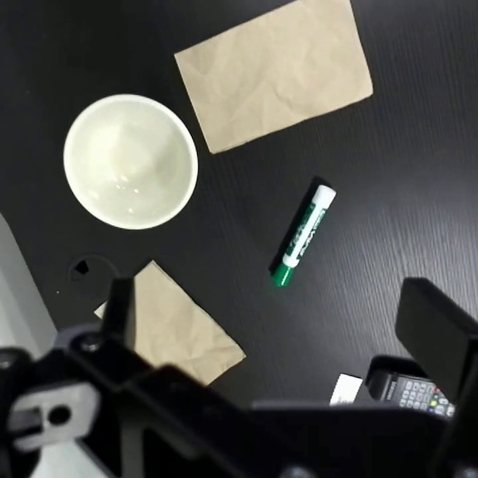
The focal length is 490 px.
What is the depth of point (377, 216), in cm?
50.3
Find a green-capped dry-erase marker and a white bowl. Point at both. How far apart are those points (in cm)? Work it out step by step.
Green-capped dry-erase marker: at (305, 236), depth ≈ 51.2 cm
White bowl: at (129, 161), depth ≈ 50.5 cm
Difference in the image plane ≈ 20.0 cm
Depth difference = 51.2 - 50.5 = 0.7 cm
Straight-line distance = √(difference in the image plane² + depth difference²) = √(20.0² + 0.7²) = 20.0 cm
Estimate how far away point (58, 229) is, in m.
0.558
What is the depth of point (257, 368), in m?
0.595
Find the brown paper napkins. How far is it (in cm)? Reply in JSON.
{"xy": [277, 73], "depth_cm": 46.6}
